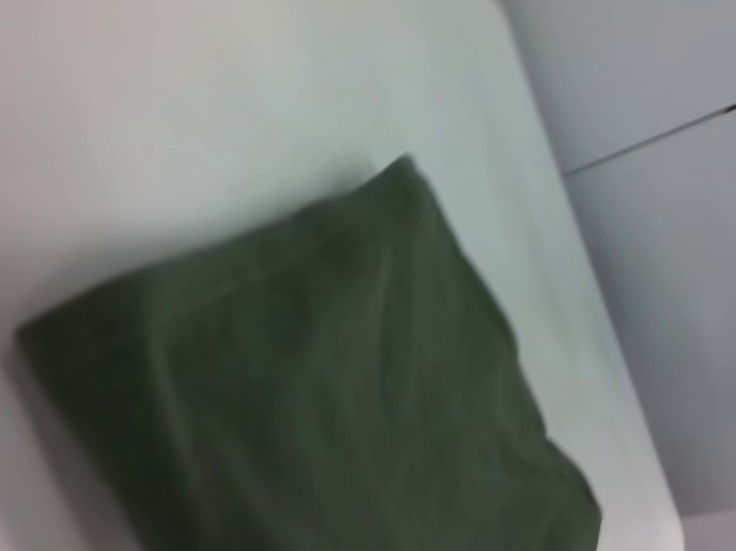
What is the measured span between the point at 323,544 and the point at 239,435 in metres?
0.049

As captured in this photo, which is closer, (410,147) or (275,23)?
(275,23)

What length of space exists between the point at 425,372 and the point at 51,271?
0.174 meters

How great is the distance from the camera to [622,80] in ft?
2.545

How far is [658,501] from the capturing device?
715mm

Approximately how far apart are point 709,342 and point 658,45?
0.981 ft

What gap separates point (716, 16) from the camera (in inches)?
28.66

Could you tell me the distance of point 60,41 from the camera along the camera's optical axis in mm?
275

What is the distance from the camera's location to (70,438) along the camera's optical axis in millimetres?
230

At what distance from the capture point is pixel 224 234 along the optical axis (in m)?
0.318

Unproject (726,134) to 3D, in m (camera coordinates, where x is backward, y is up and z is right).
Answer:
(-0.738, 0.134, 0.342)

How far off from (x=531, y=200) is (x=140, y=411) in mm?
527

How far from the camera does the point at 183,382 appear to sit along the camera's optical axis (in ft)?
0.759

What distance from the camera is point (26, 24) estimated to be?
0.265 metres

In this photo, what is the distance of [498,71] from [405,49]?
205 mm

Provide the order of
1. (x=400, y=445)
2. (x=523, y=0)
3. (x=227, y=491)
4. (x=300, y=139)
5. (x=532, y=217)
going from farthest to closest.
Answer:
(x=523, y=0), (x=532, y=217), (x=300, y=139), (x=400, y=445), (x=227, y=491)

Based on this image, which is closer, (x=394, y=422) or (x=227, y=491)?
(x=227, y=491)

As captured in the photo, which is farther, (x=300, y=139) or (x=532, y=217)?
(x=532, y=217)

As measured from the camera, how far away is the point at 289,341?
27.7cm

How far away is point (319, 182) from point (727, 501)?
61.8 centimetres

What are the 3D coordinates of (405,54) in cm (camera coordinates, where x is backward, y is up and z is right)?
(-54.6, 15.8, 2.7)

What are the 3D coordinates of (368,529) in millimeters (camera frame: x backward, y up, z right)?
(-279, -93, 0)

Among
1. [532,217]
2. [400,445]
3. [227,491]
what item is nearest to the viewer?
[227,491]
